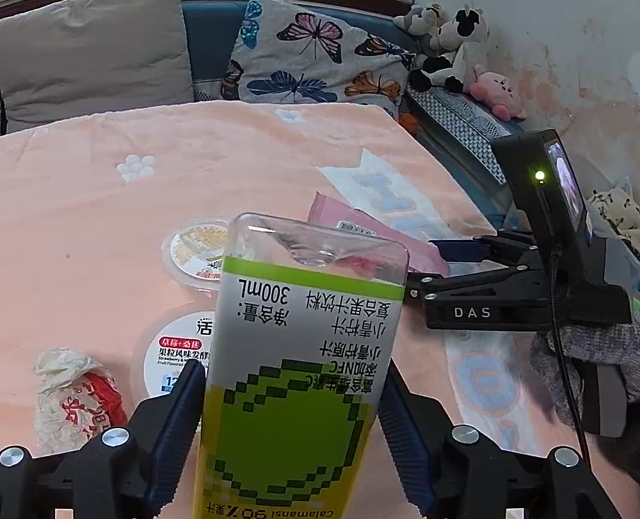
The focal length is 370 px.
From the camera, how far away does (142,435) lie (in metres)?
0.071

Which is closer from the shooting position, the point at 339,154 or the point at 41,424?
the point at 41,424

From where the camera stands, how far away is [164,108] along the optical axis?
405 mm

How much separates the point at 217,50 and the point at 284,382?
3.753 ft

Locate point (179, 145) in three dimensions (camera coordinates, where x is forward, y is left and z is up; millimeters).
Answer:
(356, 146, 122)

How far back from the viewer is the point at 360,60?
1055 mm

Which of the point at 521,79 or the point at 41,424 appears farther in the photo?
the point at 521,79

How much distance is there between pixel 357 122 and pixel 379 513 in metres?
0.439

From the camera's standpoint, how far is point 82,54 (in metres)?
0.724

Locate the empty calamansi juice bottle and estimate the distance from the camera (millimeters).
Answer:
(300, 387), 89 millimeters

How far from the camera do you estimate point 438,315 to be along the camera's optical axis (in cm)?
20.2

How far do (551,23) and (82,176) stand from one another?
1.322 m

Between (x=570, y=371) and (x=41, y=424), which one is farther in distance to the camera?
(x=570, y=371)

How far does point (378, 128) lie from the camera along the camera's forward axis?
0.468 metres

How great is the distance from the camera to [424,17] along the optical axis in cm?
111.0

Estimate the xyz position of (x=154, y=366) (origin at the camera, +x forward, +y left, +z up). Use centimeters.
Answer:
(17.7, 8.8, -5.7)

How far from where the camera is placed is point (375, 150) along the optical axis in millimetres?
428

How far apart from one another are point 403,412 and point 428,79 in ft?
4.273
